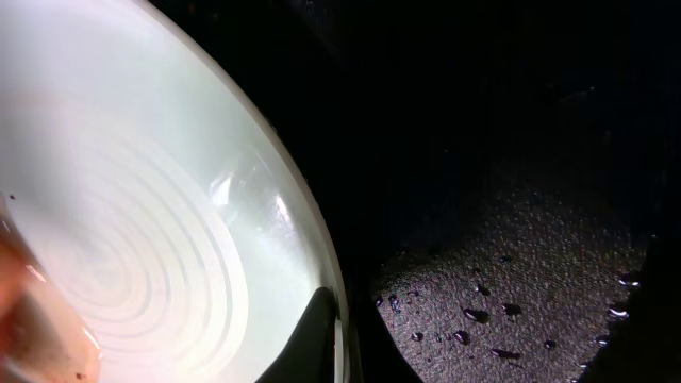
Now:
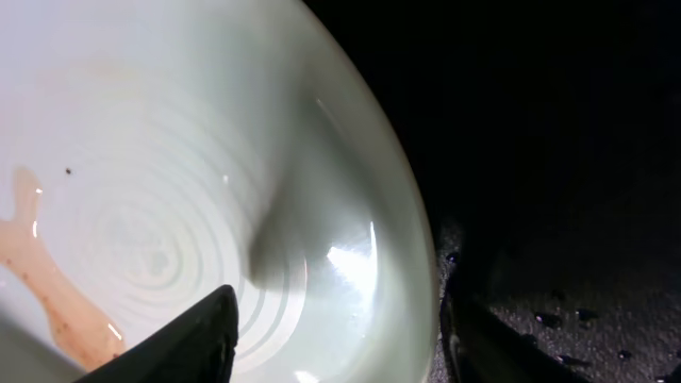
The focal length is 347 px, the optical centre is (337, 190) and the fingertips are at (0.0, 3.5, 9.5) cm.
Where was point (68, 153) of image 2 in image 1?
[11, 180]
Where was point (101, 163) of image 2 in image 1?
[44, 186]
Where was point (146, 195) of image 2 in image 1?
[90, 216]
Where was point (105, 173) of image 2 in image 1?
[49, 197]
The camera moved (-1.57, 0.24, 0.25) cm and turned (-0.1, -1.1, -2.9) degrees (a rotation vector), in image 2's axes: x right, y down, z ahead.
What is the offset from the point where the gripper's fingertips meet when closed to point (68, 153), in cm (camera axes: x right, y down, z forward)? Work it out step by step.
Match in image 1: (11, 180)
Lens distortion: small
Without the rotation = (11, 180) rotated by (0.1, 1.1, 2.9) degrees = (24, 164)
Disparity in x = 24 - 68 = -44 px
Pixels from centre = 24 - 337 = -313 px
Depth = (focal length * move right - pixels from centre * move ahead) / disparity = (347 * (-1.57) - (-313) * 0.25) / (-44) = (-544.79 - (-78.25)) / (-44) = -466.54 / (-44) = 10.6 cm
Right of the camera = (x - centre x) * depth / focal length = (68 - 337) * 10.6 / 347 = -8.2 cm
Down from the camera = (y - centre y) * depth / focal length = (153 - 190) * 10.6 / 347 = -1.1 cm
From the fingertips = (right, down, depth) - fingertips = (-8.2, -1.1, 10.6) - (0.0, 3.5, 9.5) = (-8.2, -4.6, 1.1) cm
If I closed now, would that point be between the fingertips? no
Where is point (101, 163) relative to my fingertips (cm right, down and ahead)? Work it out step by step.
Match in image 1: (44, 186)
Lens distortion: small
Without the rotation = (44, 186) rotated by (0.1, 1.1, 2.9) degrees = (56, 171)
Disparity in x = 56 - 101 = -45 px
Pixels from centre = 56 - 337 = -281 px
Depth = (focal length * move right - pixels from centre * move ahead) / disparity = (347 * (-1.57) - (-281) * 0.25) / (-45) = (-544.79 - (-70.25)) / (-45) = -474.54 / (-45) = 10.5 cm
Right of the camera = (x - centre x) * depth / focal length = (101 - 337) * 10.5 / 347 = -7.1 cm
Down from the camera = (y - centre y) * depth / focal length = (163 - 190) * 10.5 / 347 = -0.8 cm
From the fingertips = (right, down, depth) - fingertips = (-7.1, -0.8, 10.5) - (0.0, 3.5, 9.5) = (-7.1, -4.3, 1.0) cm
If I closed now, would that point be between the fingertips? no
